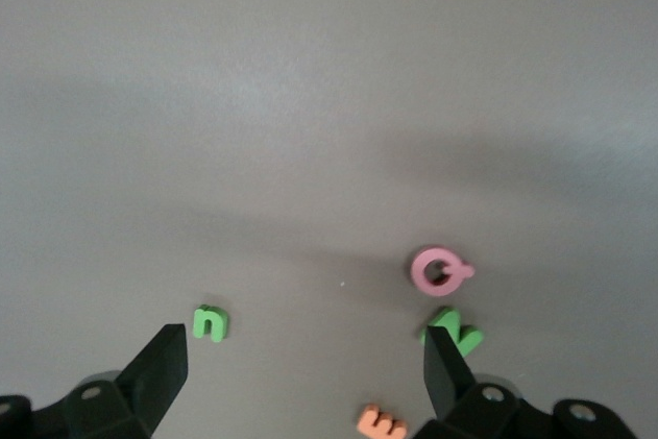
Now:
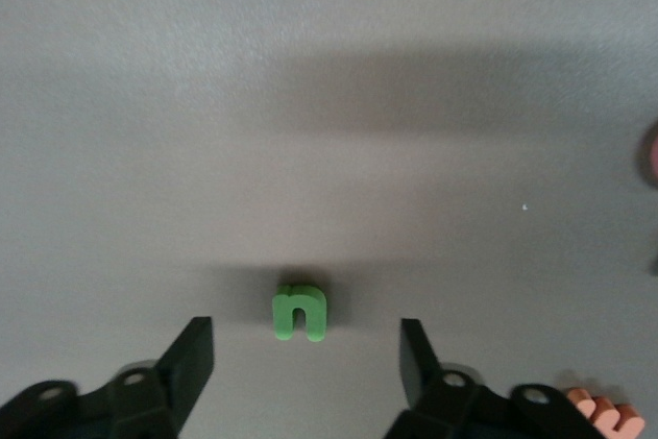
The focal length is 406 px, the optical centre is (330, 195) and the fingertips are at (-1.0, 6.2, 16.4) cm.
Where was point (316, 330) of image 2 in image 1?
[217, 335]
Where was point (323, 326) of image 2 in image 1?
[222, 334]
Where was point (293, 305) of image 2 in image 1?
[206, 317]
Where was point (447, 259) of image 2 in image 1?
[298, 305]
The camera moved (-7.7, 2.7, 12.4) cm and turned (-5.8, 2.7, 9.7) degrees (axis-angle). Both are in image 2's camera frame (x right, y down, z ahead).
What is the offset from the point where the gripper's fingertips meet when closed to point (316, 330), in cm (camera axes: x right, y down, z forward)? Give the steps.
Match in image 1: (217, 335)
Lens distortion: small
Corrected for the turn = (217, 335) rotated by (5.8, -2.7, -9.7) degrees = (222, 310)
Disparity in x = 222 - 316 = -94 px
Pixels from centre = 222 - 330 = -108 px
Depth = (focal length * move right - pixels from centre * move ahead) / disparity = (406 * (-7.7) - (-108) * 12.4) / (-94) = (-3126.2 - (-1339.2)) / (-94) = -1787 / (-94) = 19.0 cm
Right of the camera = (x - centre x) * depth / focal length = (316 - 330) * 19.0 / 406 = -0.7 cm
Down from the camera = (y - centre y) * depth / focal length = (330 - 195) * 19.0 / 406 = 6.3 cm
Offset = (right, down, depth) - fingertips = (-0.7, 6.3, 19.0) - (-1.0, 6.2, 16.4) = (0.3, 0.1, 2.6) cm
Is that point where the fingertips would close? no
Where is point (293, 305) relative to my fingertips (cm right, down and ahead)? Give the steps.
Match in image 1: (206, 317)
Lens distortion: small
Corrected for the turn = (206, 317) rotated by (5.8, -2.7, -9.7) degrees = (207, 295)
Disparity in x = 207 - 293 = -86 px
Pixels from centre = 207 - 330 = -123 px
Depth = (focal length * move right - pixels from centre * move ahead) / disparity = (406 * (-7.7) - (-123) * 12.4) / (-86) = (-3126.2 - (-1525.2)) / (-86) = -1601 / (-86) = 18.6 cm
Right of the camera = (x - centre x) * depth / focal length = (293 - 330) * 18.6 / 406 = -1.7 cm
Down from the camera = (y - centre y) * depth / focal length = (305 - 195) * 18.6 / 406 = 5.0 cm
Offset = (right, down, depth) - fingertips = (-1.7, 5.0, 18.6) - (-1.0, 6.2, 16.4) = (-0.7, -1.2, 2.2) cm
Is that point where the fingertips would close? no
